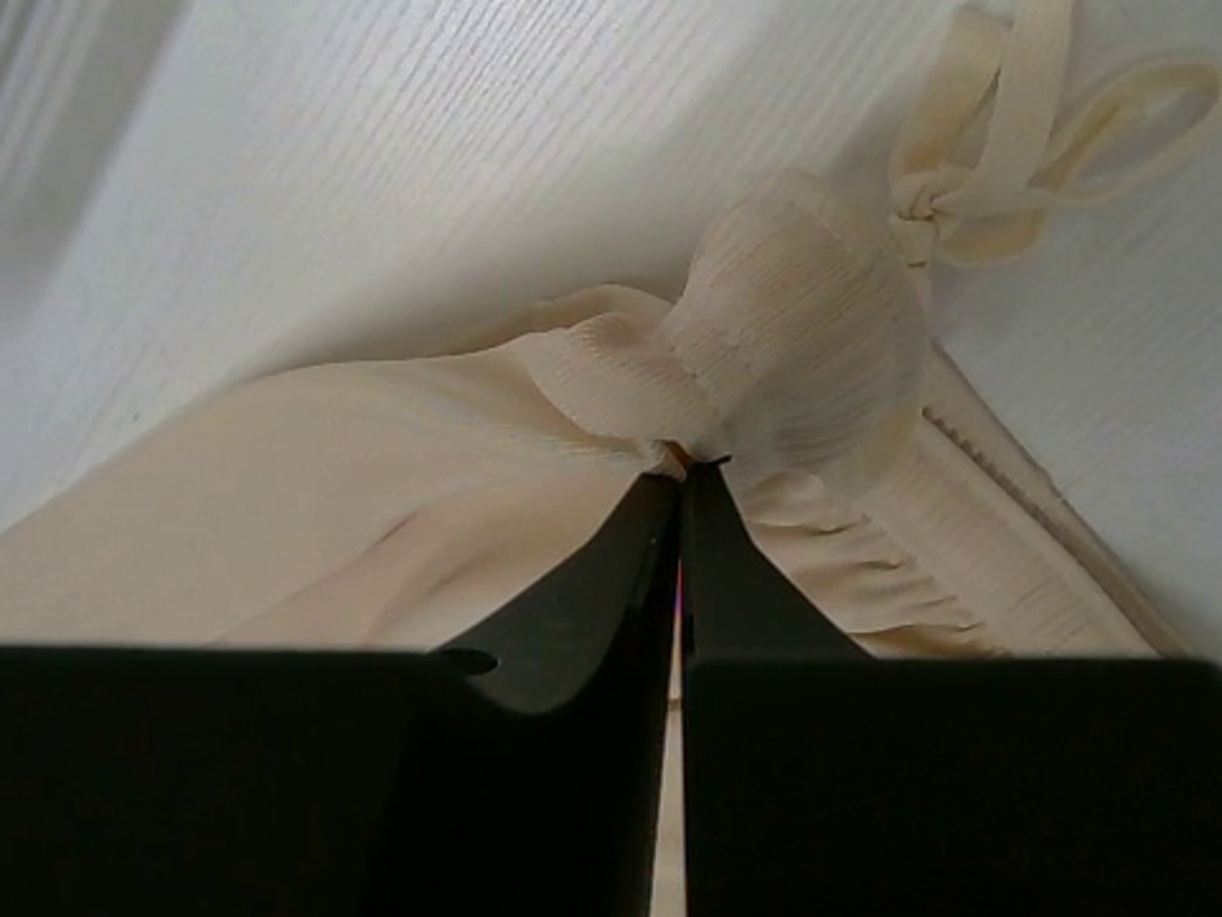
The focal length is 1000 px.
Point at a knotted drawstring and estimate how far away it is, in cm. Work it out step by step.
Position in the image: (981, 212)
Opposite edges: (952, 26), (1094, 205)
Span in pixels = √((1094 − 952)² + (205 − 26)²) = 228 px
Physical span ≈ 5.5 cm
Depth = focal length × physical span / span in pixels = 1000 × 5.5 / 228 = 24.1 cm
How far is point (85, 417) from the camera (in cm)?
30.5
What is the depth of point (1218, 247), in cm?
23.9
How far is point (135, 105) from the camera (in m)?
0.261
